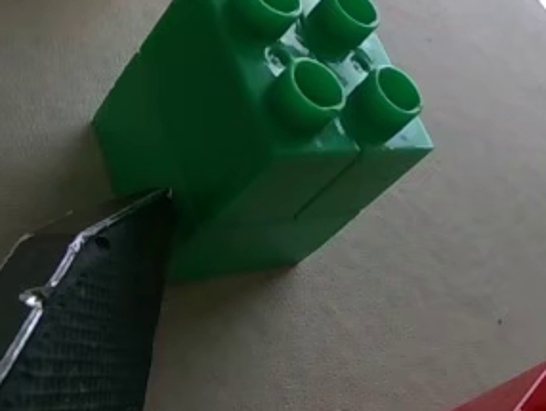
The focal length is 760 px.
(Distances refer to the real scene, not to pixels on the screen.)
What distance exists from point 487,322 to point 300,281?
44mm

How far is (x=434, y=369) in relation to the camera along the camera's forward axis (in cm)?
13.5

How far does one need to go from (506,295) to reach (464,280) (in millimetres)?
12

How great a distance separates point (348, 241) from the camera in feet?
0.460

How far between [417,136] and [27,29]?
66 millimetres

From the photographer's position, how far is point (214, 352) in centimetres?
11.4

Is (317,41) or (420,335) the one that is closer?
(317,41)

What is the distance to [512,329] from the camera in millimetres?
152

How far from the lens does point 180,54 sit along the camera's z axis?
105 millimetres

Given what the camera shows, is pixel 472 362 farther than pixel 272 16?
Yes

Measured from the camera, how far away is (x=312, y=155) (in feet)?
0.316

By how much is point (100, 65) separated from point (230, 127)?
0.042 metres

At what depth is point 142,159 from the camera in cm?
11.4

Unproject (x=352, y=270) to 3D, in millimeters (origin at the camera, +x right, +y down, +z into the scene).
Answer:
(15, 12, 137)

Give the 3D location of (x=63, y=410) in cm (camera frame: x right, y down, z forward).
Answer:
(-1.8, 1.8, 7.3)

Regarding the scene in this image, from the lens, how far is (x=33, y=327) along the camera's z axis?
6.8 centimetres

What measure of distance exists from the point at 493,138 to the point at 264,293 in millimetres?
91

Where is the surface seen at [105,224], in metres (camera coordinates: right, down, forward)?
(-0.017, 0.002, 0.083)

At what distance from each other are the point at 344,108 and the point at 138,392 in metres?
0.044

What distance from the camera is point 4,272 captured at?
3.01 inches

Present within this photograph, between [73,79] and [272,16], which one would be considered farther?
[73,79]

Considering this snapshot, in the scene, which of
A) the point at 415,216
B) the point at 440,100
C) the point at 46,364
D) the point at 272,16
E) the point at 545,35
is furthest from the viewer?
the point at 545,35

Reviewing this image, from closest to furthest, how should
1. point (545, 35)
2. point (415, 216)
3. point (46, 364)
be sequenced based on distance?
1. point (46, 364)
2. point (415, 216)
3. point (545, 35)
